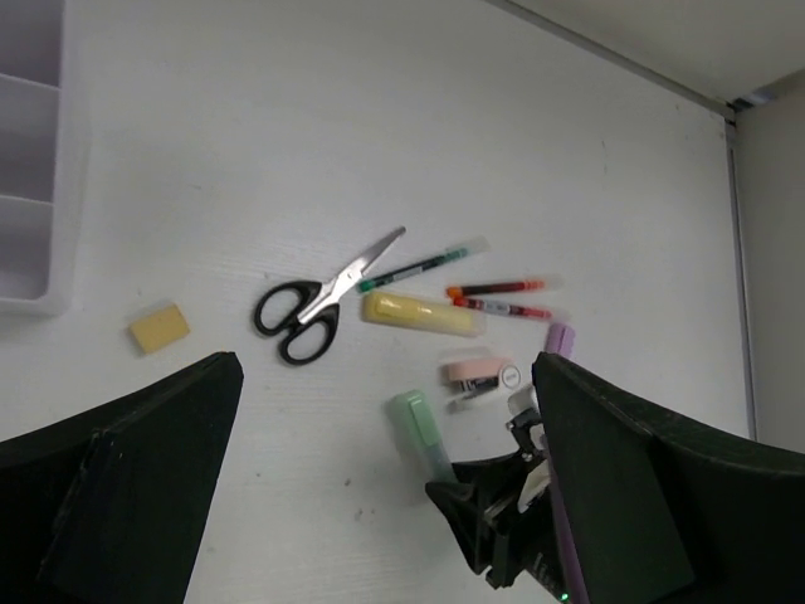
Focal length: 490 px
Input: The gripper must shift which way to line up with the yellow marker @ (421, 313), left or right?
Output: right
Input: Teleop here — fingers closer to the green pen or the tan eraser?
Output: the tan eraser
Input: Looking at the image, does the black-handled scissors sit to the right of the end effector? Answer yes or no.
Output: no
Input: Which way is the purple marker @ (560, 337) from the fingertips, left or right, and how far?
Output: 16.4 cm to the right
